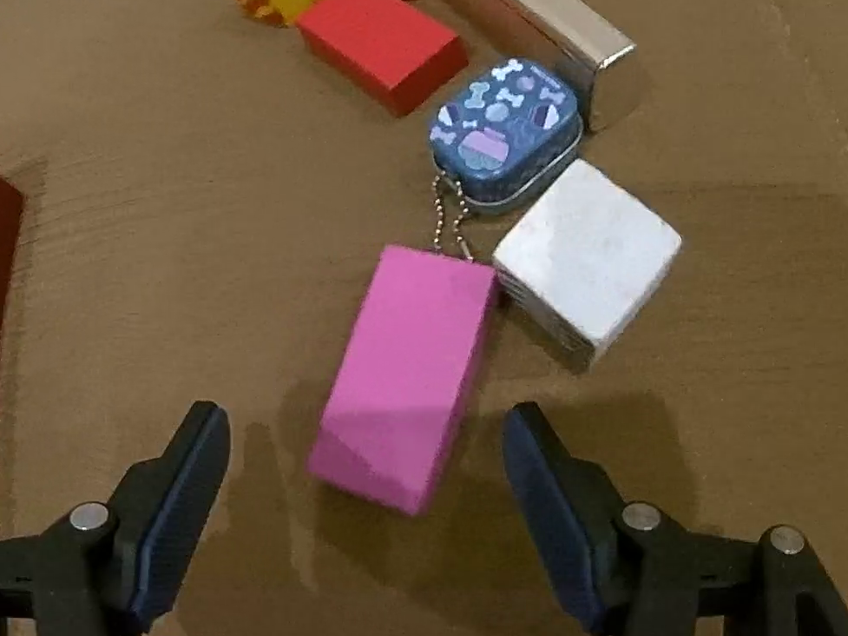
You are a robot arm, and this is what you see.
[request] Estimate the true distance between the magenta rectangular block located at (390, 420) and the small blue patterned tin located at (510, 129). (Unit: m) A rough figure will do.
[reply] 0.08 meters
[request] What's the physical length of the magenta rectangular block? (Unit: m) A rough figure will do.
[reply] 0.06 meters
